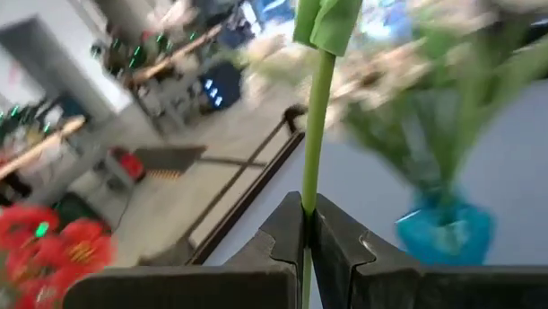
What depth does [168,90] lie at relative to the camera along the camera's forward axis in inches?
139.60

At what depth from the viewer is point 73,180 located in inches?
103.65

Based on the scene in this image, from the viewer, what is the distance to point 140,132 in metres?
4.305

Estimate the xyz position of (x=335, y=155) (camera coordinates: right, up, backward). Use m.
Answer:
(0.128, -0.003, -0.601)

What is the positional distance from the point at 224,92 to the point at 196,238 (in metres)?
2.325

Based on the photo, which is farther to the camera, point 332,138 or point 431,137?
point 332,138

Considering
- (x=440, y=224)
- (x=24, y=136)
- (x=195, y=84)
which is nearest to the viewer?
(x=440, y=224)

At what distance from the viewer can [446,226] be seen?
0.262 metres

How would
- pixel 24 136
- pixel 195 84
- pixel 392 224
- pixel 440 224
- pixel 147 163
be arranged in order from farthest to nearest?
pixel 195 84 > pixel 147 163 > pixel 24 136 > pixel 392 224 > pixel 440 224

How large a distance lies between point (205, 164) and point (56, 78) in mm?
2626

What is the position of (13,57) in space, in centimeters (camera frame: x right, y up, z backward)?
(-318.0, 117.5, -357.8)

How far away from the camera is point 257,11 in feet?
14.614

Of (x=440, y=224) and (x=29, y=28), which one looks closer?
(x=440, y=224)

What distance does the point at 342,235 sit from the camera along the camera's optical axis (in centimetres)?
7.1

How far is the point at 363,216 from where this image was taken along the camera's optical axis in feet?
1.460

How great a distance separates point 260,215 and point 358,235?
19.37 inches

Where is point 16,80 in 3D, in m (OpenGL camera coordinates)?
(-3.139, 0.902, -3.574)

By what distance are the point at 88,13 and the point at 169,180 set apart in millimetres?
2433

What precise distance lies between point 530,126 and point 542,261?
0.242 m

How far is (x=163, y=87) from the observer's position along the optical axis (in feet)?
11.686

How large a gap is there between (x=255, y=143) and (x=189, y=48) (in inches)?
69.86

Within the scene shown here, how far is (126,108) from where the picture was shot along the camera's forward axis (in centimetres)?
444.3
